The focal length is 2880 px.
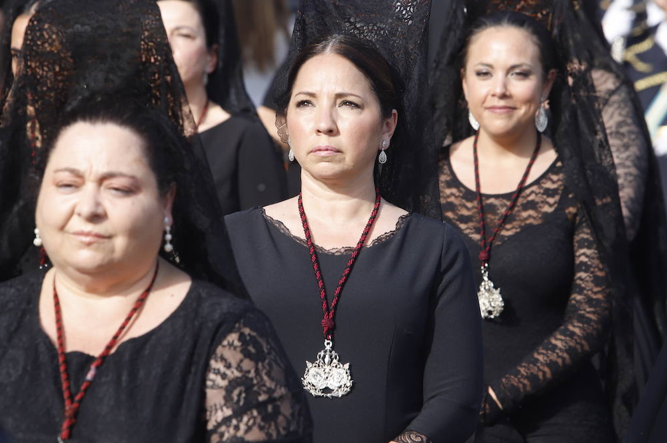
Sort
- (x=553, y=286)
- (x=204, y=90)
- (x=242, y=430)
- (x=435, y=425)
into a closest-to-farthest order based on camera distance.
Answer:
1. (x=242, y=430)
2. (x=435, y=425)
3. (x=553, y=286)
4. (x=204, y=90)

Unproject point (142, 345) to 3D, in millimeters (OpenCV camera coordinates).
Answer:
(-373, 244, 5642)

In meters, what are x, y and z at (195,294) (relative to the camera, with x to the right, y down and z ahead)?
(-0.28, 0.15, 5.82)

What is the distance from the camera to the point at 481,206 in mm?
9424

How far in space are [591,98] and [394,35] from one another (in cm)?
206

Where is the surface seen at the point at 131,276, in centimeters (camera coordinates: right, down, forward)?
(-41, 11, 581)

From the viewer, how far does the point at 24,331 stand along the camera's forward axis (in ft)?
18.9

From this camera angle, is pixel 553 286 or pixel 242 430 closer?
pixel 242 430

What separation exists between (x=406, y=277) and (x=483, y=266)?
2.00 meters

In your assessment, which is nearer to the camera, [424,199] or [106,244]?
[106,244]

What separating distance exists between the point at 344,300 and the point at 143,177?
1545mm

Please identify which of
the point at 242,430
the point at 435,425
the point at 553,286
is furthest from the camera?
the point at 553,286

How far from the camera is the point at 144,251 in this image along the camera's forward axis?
18.8 feet

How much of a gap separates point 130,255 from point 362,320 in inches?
61.6

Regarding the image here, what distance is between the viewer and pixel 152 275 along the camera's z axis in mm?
5886

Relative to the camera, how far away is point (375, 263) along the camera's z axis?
733 centimetres

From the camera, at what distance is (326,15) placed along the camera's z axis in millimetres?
8018

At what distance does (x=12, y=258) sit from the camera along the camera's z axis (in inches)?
245

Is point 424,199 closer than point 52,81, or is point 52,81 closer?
point 52,81

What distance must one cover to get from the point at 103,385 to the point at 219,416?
0.78 ft

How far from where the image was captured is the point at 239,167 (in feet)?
36.4

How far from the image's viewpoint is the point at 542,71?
9.70m

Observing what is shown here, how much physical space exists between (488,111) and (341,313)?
8.08 ft
